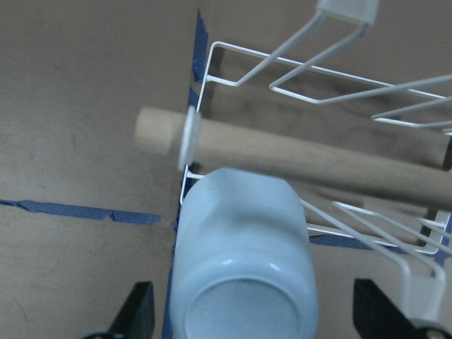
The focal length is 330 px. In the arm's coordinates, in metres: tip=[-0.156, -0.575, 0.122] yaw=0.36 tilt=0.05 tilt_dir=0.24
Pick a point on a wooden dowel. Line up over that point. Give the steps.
Wooden dowel: pixel (282, 151)
Going straight down, the gripper lands at: (252, 290)
Offset right in the picture ≈ 0.002 m
Offset up in the picture ≈ 0.071 m
Picture right, in the arm's axes = (cos(yaw), sin(yaw)) = (cos(0.36), sin(0.36)) = (0.936, 0.352)
Picture up, in the arm's axes = (-sin(yaw), cos(yaw)) = (-0.352, 0.936)
Move = offset right × picture right + offset up × picture up = 0.002 × (0.936, 0.352) + 0.071 × (-0.352, 0.936) = (-0.023, 0.067) m
Goal = tip + move = (-0.156, -0.575) + (-0.023, 0.067) = (-0.179, -0.508) m
Distance to move = √((-0.023)² + 0.067²) = 0.071 m
Lined up to begin with (within 0.02 m)? 0.071 ≥ 0.02, so no
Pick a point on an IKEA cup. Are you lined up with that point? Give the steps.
IKEA cup: pixel (244, 283)
Going straight down, the gripper lands at: (252, 290)
Offset right in the picture ≈ -0.009 m
Offset up in the picture ≈ 0.022 m
Picture right, in the arm's axes = (cos(yaw), sin(yaw)) = (cos(0.36), sin(0.36)) = (0.936, 0.352)
Picture up, in the arm's axes = (-sin(yaw), cos(yaw)) = (-0.352, 0.936)
Move = offset right × picture right + offset up × picture up = -0.009 × (0.936, 0.352) + 0.022 × (-0.352, 0.936) = (-0.016, 0.017) m
Goal = tip + move = (-0.156, -0.575) + (-0.016, 0.017) = (-0.172, -0.558) m
Distance to move = √((-0.016)² + 0.017²) = 0.023 m
Lined up (within 0.02 m)? 0.023 ≥ 0.02, so no
